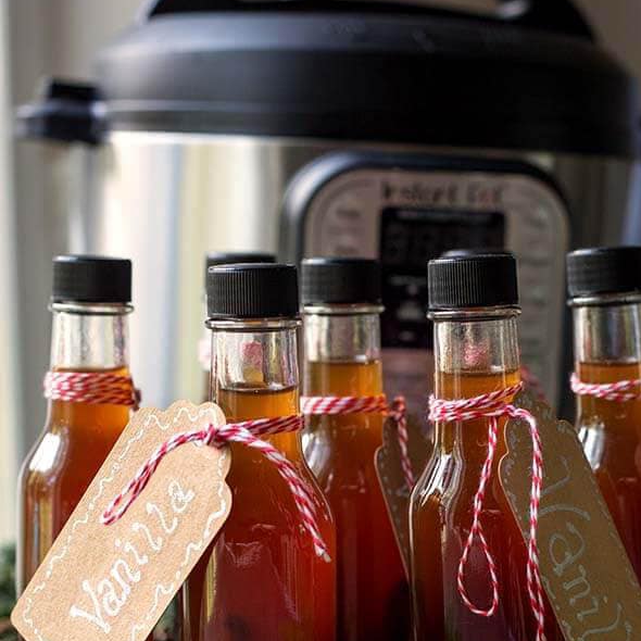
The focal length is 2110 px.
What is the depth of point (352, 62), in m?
0.906
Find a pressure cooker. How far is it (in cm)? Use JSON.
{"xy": [352, 140], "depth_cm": 91.4}
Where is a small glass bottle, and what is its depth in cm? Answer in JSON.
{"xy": [262, 596], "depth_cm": 68.0}
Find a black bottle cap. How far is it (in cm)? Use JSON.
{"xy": [473, 281], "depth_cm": 67.9}
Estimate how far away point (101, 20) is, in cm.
122.1
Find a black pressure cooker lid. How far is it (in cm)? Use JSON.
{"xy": [365, 55], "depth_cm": 90.7}
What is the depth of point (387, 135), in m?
0.918
